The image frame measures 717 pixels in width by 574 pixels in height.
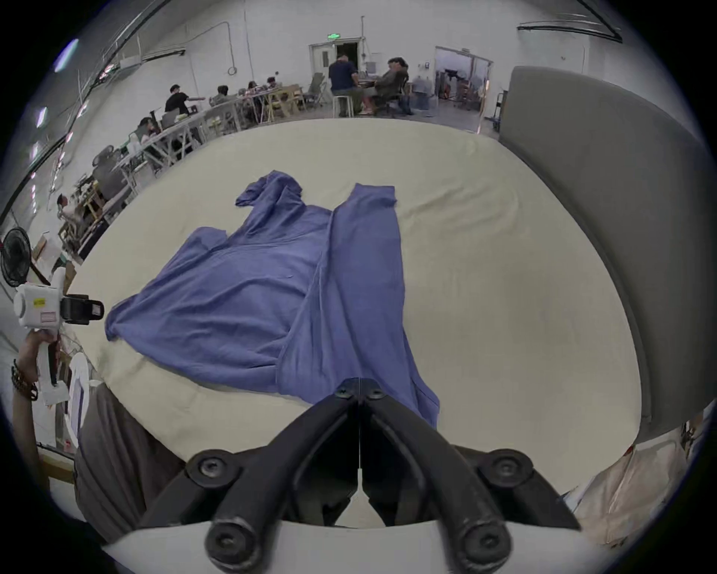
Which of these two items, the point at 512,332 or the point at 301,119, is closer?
the point at 512,332

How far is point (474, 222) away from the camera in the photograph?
361 mm

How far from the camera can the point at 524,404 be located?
0.18 metres

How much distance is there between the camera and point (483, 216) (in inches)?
14.69

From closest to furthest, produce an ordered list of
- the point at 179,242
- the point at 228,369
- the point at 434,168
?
the point at 228,369 < the point at 179,242 < the point at 434,168

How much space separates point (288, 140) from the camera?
2.348 ft

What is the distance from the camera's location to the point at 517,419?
169 millimetres

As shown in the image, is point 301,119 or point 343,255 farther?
point 301,119

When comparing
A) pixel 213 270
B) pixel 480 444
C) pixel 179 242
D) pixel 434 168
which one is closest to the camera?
pixel 480 444

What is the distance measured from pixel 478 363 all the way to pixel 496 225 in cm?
29.2

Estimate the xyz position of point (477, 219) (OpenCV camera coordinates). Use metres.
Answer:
(0.236, -0.135, 0.366)

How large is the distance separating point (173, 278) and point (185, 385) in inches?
8.09

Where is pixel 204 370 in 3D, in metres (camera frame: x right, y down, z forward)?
(-0.193, 0.104, 0.208)

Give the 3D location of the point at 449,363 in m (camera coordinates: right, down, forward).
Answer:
(0.102, 0.086, 0.216)

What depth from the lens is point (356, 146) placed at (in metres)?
0.61

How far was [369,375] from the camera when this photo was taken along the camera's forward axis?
21.1cm

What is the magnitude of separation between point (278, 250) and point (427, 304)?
232mm

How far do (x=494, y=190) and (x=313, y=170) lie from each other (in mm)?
482

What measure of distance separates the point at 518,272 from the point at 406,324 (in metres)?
0.23

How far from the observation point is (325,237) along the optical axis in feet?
1.07

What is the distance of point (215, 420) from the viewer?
0.18 meters

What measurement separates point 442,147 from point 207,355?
0.88m

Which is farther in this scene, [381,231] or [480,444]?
[381,231]
